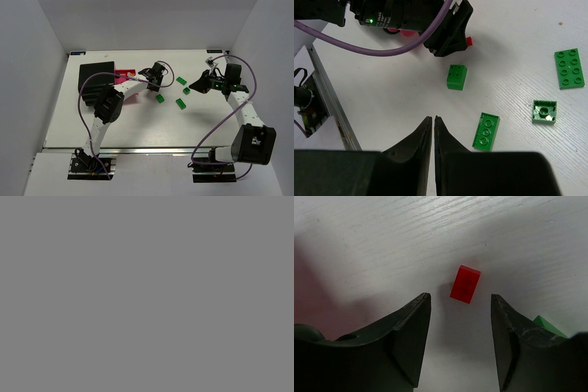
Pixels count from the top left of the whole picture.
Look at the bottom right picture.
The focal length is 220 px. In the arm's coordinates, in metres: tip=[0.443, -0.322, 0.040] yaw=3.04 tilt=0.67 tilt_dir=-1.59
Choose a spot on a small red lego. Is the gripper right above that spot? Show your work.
Small red lego: pixel (466, 284)
Where the gripper would land: (461, 293)
Gap right in the picture ≈ 0.003 m
Gap up in the picture ≈ 0.006 m
Picture right, in the arm's axes = (cos(yaw), sin(yaw)) = (cos(3.04), sin(3.04)) = (-0.995, 0.101)
Picture up, in the arm's axes = (-sin(yaw), cos(yaw)) = (-0.101, -0.995)
Move = gap right × picture right + gap up × picture up = 0.003 × (-0.995, 0.101) + 0.006 × (-0.101, -0.995) = (-0.004, -0.006) m
Goal = tip + move = (0.443, -0.322) + (-0.004, -0.006) = (0.439, -0.328) m
Distance to move = √((-0.004)² + (-0.006)²) = 0.007 m
Lined up (within 0.02 m)? 0.007 < 0.02, so yes
